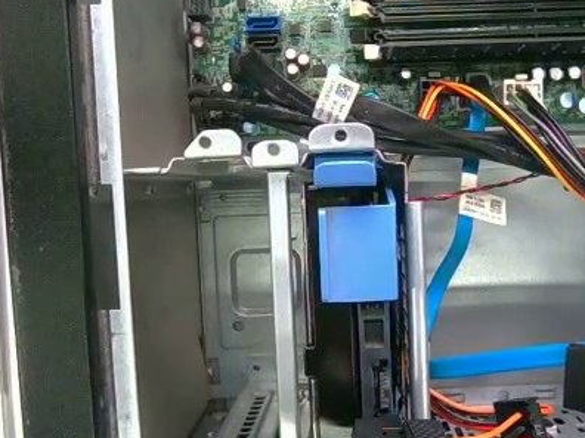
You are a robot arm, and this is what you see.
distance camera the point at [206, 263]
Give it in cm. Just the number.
31.8
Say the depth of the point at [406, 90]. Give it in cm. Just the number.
28.9
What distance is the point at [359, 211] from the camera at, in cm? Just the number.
15.7
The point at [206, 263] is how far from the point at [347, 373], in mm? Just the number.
166
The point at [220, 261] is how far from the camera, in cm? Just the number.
31.7
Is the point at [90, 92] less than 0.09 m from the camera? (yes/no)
no
